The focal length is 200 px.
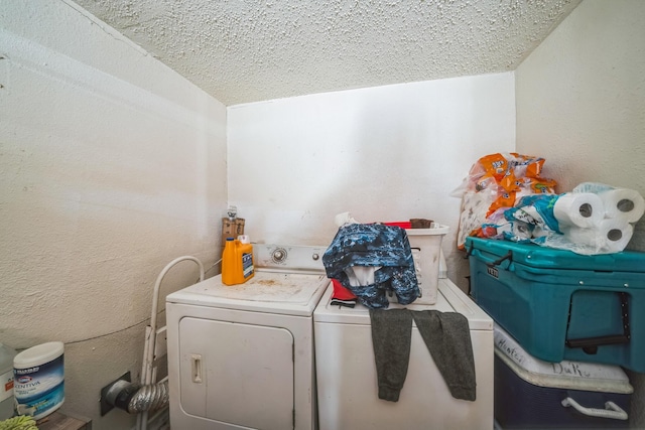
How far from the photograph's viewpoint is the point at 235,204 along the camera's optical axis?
180 cm

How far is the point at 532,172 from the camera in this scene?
1.11 m

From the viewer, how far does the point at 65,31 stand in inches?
34.7

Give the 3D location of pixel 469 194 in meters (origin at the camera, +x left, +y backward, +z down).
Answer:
(-0.97, -1.31, -0.13)

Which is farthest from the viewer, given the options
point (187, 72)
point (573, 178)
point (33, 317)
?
point (187, 72)

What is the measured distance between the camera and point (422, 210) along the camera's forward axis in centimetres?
148

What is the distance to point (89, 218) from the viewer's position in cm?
94

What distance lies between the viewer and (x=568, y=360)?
2.50ft

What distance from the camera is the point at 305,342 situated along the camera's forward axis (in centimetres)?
83

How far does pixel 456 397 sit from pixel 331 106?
6.08 feet

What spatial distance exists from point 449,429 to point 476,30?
1875 millimetres

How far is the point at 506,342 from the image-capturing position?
2.93 feet

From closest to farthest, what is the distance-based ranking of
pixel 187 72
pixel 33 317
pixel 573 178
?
1. pixel 33 317
2. pixel 573 178
3. pixel 187 72

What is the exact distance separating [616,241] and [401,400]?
0.96 meters

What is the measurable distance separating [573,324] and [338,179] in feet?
4.50

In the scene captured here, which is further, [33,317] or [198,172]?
[198,172]

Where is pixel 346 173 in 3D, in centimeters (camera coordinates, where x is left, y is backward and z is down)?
(-19, -158, -33)

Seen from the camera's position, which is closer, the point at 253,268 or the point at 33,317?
the point at 33,317

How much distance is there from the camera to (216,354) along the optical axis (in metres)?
0.90

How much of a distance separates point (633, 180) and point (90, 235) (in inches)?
92.7

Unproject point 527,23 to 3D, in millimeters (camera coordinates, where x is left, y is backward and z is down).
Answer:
(-1069, -1028, -998)

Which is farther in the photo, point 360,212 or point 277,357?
point 360,212

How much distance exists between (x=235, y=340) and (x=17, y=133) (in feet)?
3.88
